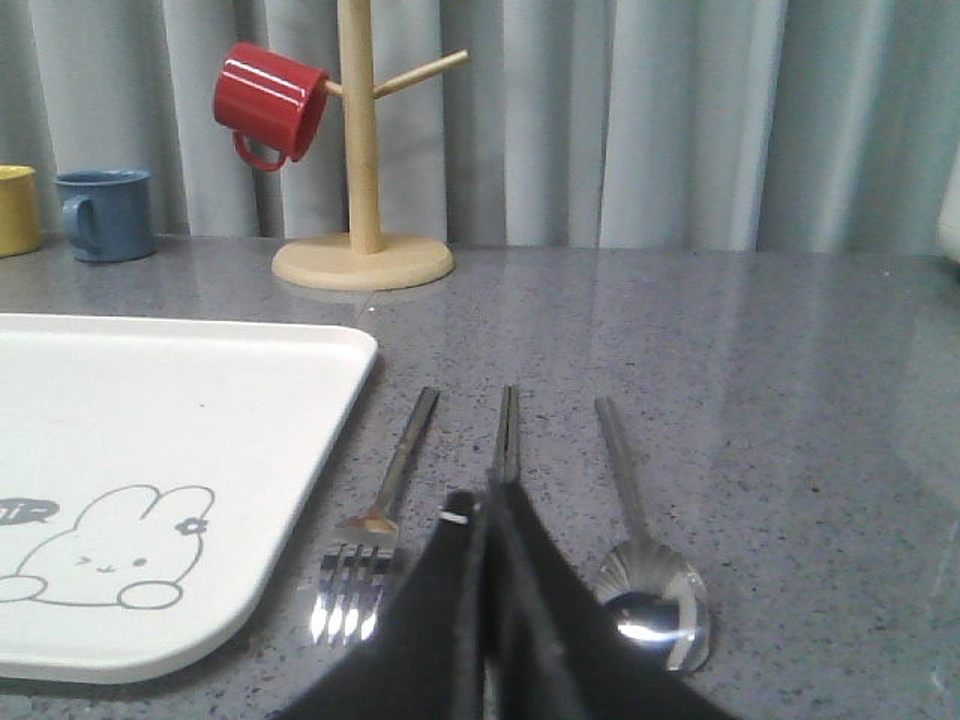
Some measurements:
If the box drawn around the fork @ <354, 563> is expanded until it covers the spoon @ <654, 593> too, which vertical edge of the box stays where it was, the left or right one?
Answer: left
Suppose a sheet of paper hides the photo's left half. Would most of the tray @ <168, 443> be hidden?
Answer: yes
